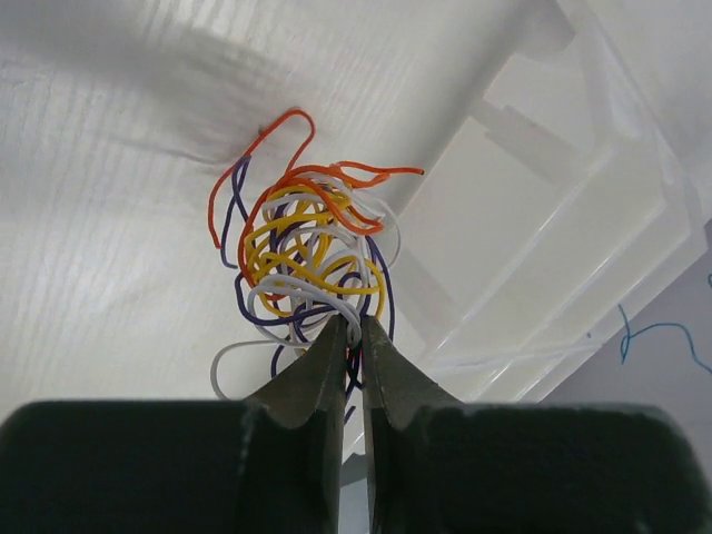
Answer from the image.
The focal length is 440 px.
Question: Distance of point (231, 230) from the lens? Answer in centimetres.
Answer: 20.7 cm

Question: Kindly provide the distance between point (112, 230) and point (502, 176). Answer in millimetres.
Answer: 179 mm

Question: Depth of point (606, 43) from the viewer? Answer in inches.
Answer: 10.1 in

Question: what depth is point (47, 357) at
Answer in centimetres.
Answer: 20.1 cm

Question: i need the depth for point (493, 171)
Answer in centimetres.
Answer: 22.2 cm

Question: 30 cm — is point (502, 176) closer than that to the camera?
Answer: Yes

